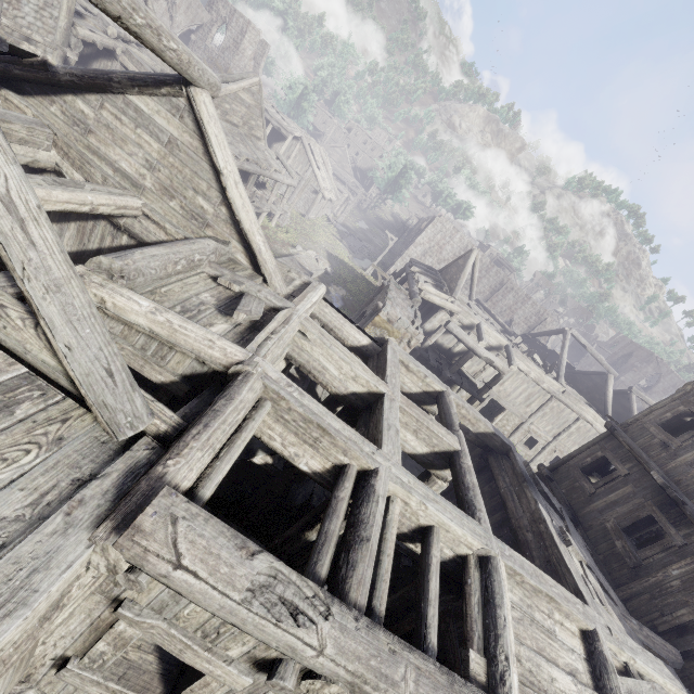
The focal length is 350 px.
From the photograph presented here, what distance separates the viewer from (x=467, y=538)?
5074mm

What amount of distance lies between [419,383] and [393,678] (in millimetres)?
6789

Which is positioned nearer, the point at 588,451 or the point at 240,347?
the point at 240,347

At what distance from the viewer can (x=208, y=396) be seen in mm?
4355

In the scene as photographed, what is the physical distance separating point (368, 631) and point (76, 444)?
308 centimetres

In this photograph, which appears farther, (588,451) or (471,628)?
(588,451)

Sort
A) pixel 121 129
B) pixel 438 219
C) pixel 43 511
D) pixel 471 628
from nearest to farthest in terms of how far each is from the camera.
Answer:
pixel 43 511, pixel 471 628, pixel 121 129, pixel 438 219

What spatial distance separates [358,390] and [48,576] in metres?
5.01

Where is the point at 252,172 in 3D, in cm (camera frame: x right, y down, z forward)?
(-597, -1095, 2183)

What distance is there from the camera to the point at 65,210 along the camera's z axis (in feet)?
19.3

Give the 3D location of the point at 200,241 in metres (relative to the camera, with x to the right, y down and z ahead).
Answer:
(-2.70, -1.94, 6.38)

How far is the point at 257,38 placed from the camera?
121 ft

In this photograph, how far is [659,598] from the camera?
828 cm

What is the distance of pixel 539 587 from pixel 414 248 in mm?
33162

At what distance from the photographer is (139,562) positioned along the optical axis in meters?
2.62

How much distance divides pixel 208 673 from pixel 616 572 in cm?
1102

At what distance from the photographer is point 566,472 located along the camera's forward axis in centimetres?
1250

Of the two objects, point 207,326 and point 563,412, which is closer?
point 207,326

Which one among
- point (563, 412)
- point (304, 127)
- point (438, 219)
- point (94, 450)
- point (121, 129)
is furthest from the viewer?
point (304, 127)

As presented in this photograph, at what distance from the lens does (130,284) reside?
460 centimetres

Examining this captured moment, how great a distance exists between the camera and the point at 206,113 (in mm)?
6699

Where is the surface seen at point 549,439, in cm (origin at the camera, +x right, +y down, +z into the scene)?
(1376, 631, 2361)

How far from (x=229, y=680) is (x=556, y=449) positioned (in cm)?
2623
